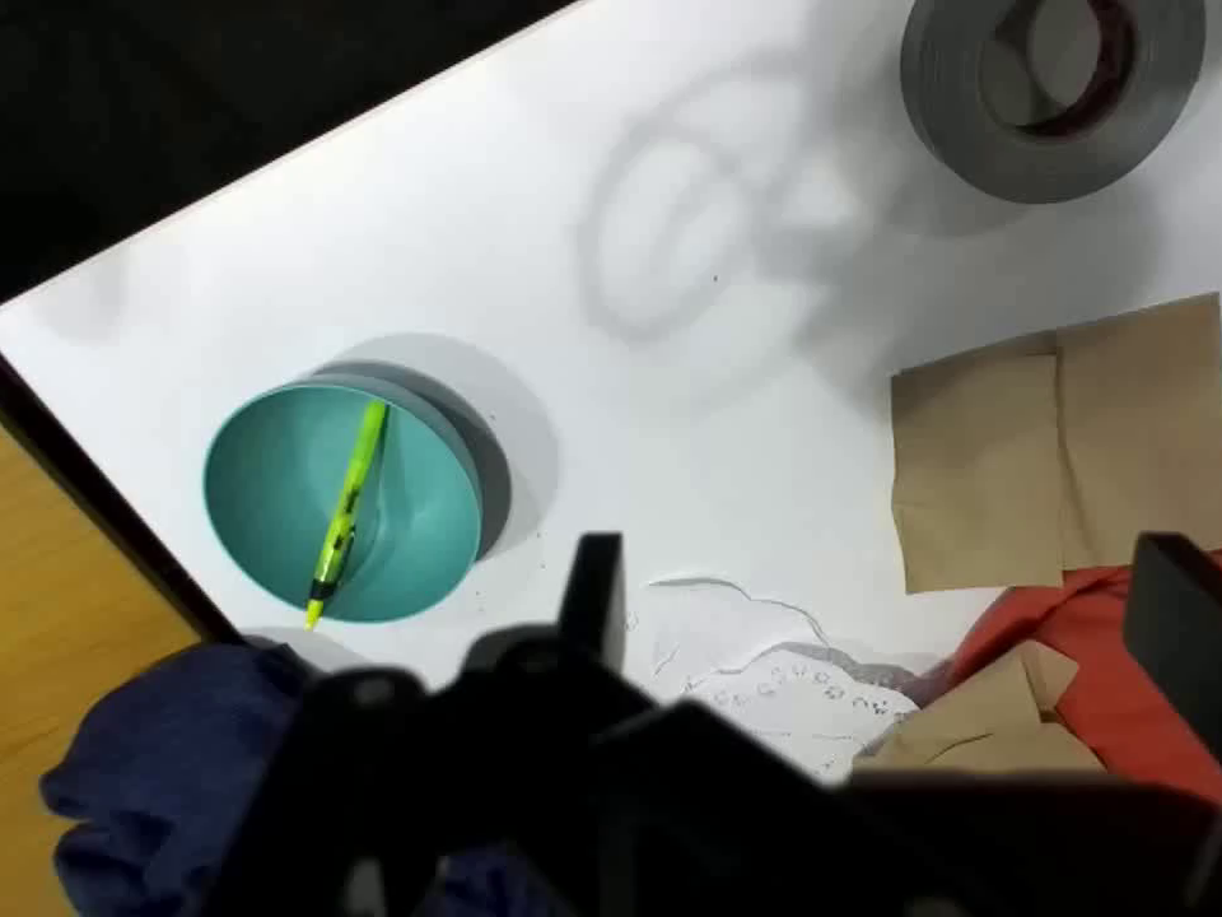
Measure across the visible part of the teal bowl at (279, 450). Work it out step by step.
True span ≈ 17.2 cm
Edge pixels: (205, 496), (480, 496)
Apparent span = 480 - 205 = 275 px
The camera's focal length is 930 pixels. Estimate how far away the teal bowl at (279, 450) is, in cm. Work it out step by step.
Distance from the camera = focal length · true span / apparent span = 930 · 17.2 / 275 = 58.2 cm
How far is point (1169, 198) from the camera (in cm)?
56.7
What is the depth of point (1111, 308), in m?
0.600
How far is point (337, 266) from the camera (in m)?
0.575
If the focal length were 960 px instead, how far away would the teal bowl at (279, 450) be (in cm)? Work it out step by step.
Distance from the camera = focal length · true span / apparent span = 960 · 17.2 / 275 = 60.0 cm
